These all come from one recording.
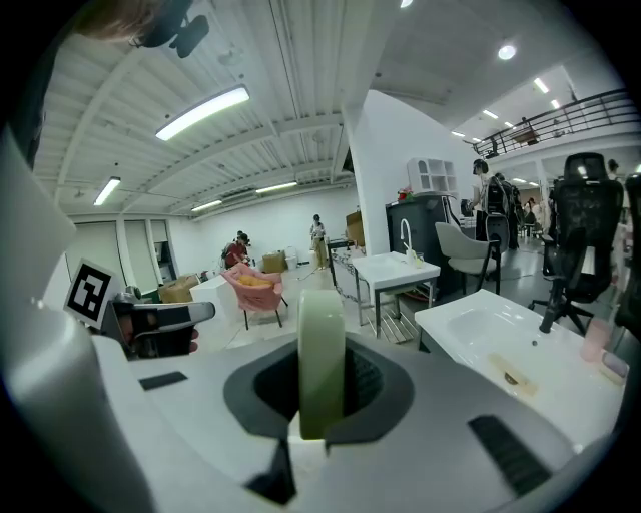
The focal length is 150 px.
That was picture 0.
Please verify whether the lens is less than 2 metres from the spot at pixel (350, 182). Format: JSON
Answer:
{"value": false}
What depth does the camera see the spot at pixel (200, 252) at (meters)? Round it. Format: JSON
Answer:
{"value_m": 4.7}
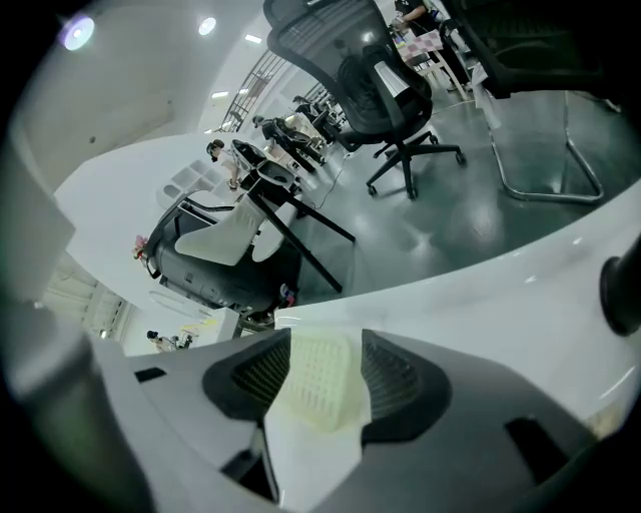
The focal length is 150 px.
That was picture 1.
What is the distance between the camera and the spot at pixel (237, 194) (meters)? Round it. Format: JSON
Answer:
{"value_m": 2.3}
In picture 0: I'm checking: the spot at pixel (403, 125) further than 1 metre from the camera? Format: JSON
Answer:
{"value": true}
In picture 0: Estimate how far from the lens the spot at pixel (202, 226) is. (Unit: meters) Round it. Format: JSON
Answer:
{"value_m": 4.6}
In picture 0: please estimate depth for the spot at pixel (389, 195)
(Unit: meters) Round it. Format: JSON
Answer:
{"value_m": 2.4}
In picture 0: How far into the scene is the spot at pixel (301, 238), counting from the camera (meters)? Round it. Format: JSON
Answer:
{"value_m": 4.9}
